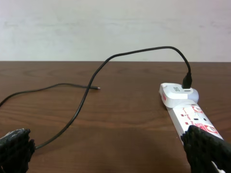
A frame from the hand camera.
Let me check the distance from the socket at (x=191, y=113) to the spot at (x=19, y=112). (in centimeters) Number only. 38
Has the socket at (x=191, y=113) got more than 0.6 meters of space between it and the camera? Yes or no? No.
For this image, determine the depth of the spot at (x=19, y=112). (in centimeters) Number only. 35
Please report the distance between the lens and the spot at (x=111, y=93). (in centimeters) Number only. 42
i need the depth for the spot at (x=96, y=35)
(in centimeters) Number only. 56
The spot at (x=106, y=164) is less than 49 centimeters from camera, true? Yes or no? Yes.
